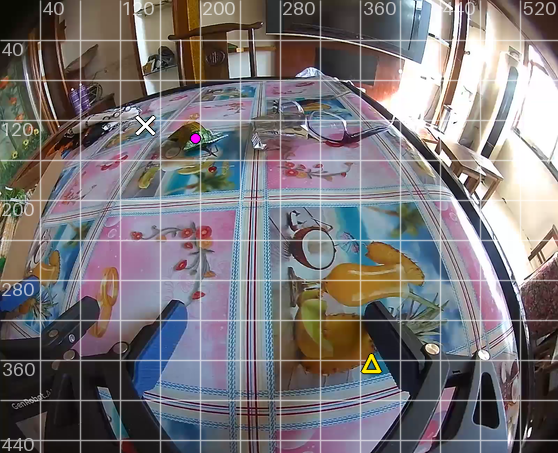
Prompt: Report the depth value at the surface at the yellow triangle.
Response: 94 mm

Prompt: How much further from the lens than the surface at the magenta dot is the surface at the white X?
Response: 92 mm

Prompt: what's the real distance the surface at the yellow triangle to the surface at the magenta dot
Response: 249 mm

